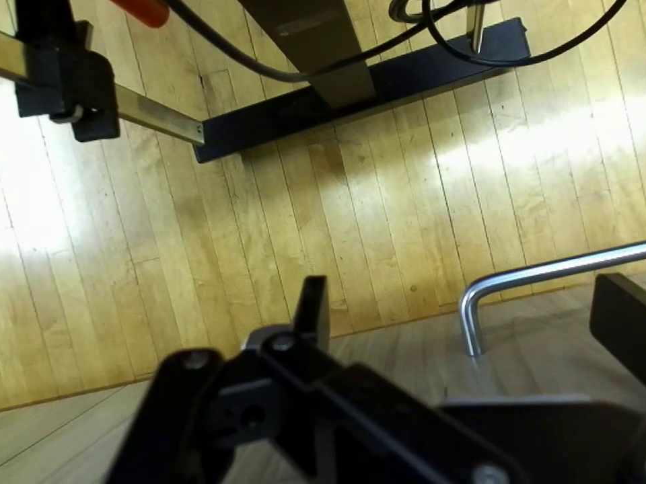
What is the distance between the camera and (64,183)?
104.7 centimetres

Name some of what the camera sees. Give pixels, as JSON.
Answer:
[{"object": "metal handle", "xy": [592, 262]}, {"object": "wooden panel", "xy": [532, 357]}]

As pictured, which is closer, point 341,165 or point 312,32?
point 312,32

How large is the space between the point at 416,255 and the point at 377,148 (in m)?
0.217

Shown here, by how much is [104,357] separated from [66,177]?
374 mm

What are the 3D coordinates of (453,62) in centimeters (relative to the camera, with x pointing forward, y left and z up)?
(80.6, -21.9, 30.3)

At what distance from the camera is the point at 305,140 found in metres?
0.948

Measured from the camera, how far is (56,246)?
3.480 ft

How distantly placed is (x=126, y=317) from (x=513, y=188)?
805 mm

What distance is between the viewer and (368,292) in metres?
0.943

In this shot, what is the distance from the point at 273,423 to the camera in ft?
0.363

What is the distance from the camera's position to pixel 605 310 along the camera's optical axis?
0.147 meters

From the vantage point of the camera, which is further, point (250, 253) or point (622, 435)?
point (250, 253)

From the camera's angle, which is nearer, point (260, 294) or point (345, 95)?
point (345, 95)

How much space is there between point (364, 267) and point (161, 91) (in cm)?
53.2

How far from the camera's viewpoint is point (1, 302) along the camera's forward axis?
1092mm

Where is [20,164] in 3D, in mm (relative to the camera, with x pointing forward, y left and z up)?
(1062, 613, 159)

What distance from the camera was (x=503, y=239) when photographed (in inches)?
34.95
